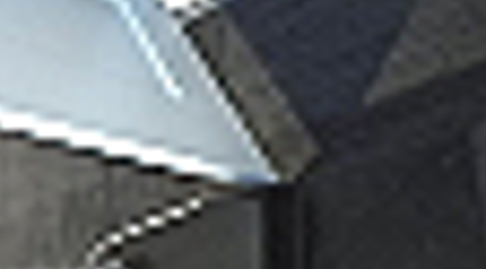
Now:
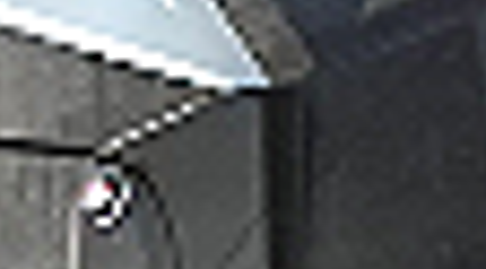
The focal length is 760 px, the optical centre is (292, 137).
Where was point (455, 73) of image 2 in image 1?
[454, 182]
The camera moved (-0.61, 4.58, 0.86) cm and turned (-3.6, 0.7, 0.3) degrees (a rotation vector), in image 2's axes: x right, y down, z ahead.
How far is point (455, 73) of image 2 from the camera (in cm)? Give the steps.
In image 1: (454, 182)
Lens distortion: small
Without the rotation = (454, 182) rotated by (3.6, -0.7, -0.3) degrees = (444, 133)
Disparity in y = 133 - 73 = 60 px
Pixels from centre = 133 - 137 = -4 px
Depth = (focal length · move down - pixels from centre · move ahead) / disparity = (760 · 4.58 - (-4) · 0.86) / 60 = (3480.8 - (-3.44)) / 60 = 3484.24 / 60 = 58.1 cm
